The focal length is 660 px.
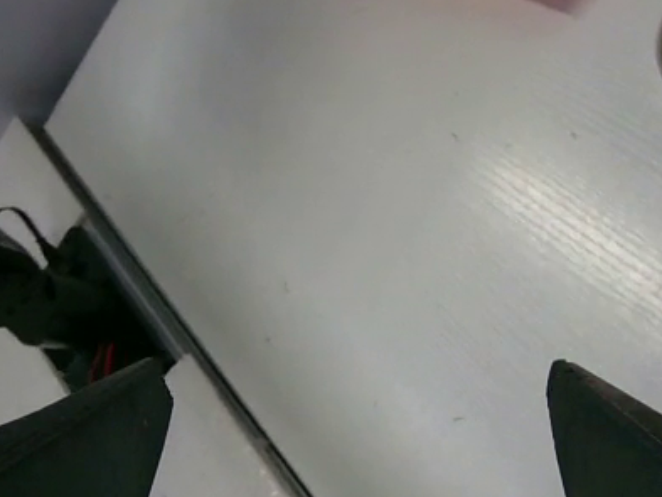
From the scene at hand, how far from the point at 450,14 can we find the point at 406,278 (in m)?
0.18

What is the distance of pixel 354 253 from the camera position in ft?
1.49

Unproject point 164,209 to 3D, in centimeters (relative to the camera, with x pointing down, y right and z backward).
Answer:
(-3.2, -14.3, -58.6)

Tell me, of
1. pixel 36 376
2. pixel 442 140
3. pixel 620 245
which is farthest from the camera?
pixel 36 376

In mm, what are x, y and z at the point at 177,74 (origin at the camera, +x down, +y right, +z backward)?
(-155, -137, -617)

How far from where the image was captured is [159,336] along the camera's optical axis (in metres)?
0.54

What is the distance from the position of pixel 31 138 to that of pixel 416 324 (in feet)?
1.68

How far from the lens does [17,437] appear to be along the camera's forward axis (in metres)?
0.10

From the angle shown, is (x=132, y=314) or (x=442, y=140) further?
(x=132, y=314)

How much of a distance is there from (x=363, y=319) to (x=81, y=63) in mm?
507

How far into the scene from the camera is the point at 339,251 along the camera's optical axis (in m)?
0.46

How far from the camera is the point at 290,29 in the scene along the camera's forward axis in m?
0.54

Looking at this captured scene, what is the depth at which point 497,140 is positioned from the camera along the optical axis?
409 millimetres

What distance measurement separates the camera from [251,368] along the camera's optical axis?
48.6 centimetres

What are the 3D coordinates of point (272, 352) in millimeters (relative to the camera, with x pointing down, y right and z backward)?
(76, -42, -478)

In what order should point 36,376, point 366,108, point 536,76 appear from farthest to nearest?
point 36,376
point 366,108
point 536,76

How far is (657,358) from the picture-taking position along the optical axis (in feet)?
1.06

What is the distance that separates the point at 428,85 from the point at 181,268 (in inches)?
9.92

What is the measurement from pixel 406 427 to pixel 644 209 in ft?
0.61

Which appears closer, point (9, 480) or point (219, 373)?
point (9, 480)

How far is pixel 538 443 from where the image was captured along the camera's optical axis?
35.0cm

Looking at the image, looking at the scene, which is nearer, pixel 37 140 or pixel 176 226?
pixel 176 226

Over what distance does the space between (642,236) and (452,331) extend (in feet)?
0.40
